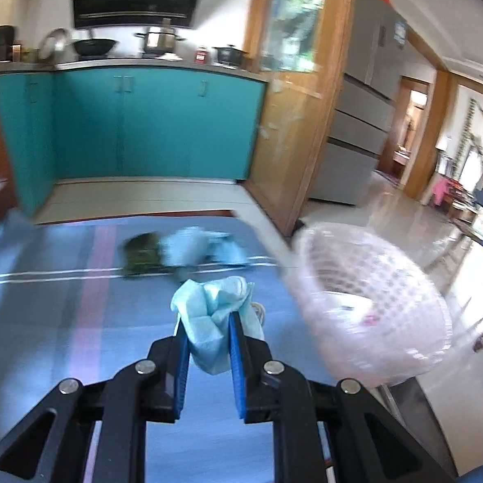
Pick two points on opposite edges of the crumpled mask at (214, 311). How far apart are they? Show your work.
Actual size ≈ 4.4 cm
Edges: (208, 280), (226, 370)
Apparent size = sqrt((226 - 208)^2 + (370 - 280)^2) = 92 px
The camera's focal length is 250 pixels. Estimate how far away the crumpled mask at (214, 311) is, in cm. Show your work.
Distance from the camera = focal length * actual size / apparent size = 250 * 4.4 / 92 = 12.0 cm
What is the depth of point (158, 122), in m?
1.310
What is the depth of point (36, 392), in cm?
16.7
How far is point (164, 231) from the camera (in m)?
0.374
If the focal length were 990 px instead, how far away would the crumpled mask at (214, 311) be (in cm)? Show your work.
Distance from the camera = focal length * actual size / apparent size = 990 * 4.4 / 92 = 47.3 cm
